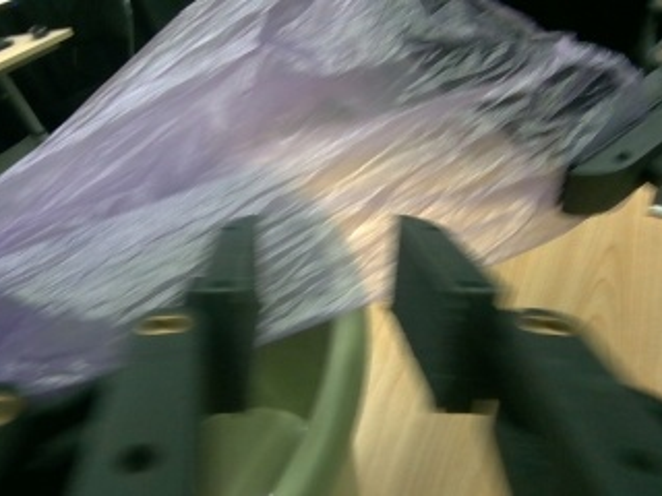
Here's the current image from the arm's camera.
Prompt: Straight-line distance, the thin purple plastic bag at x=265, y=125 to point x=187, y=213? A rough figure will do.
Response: 0.04 metres.

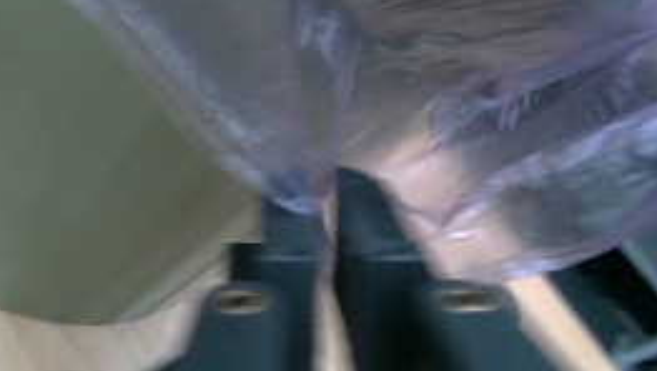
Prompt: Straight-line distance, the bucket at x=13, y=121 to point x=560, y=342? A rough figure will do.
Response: 0.41 metres.

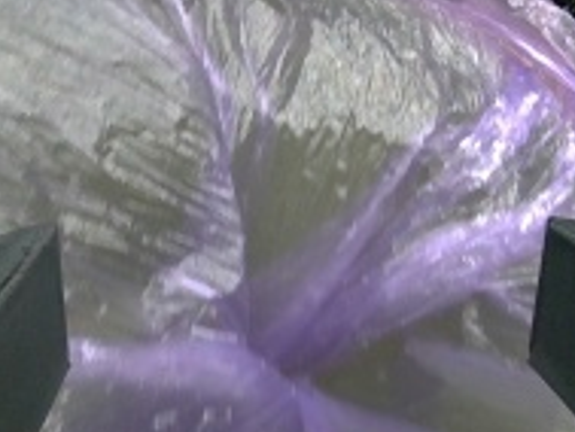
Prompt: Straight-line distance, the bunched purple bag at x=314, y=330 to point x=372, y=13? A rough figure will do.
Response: 0.10 metres.

